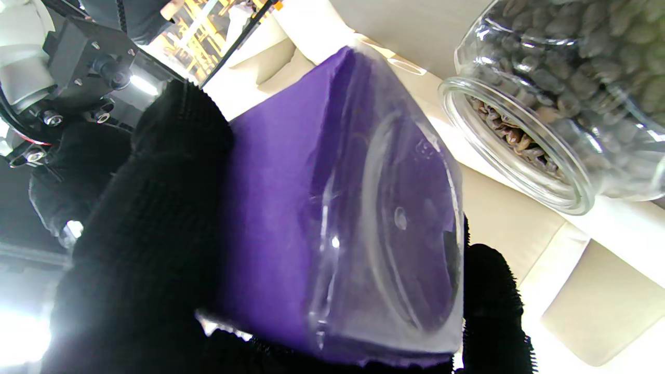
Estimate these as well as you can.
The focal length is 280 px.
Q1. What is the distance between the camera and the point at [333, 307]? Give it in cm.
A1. Its depth is about 5.6 centimeters.

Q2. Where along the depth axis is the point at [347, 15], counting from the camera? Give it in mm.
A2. Depth: 778 millimeters.

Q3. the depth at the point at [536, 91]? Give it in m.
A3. I'd say 0.110 meters.

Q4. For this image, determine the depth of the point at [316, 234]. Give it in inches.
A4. Looks like 2.3 inches.

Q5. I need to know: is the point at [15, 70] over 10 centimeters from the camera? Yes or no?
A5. Yes

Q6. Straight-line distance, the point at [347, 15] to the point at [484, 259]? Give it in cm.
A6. ~85.4 centimeters

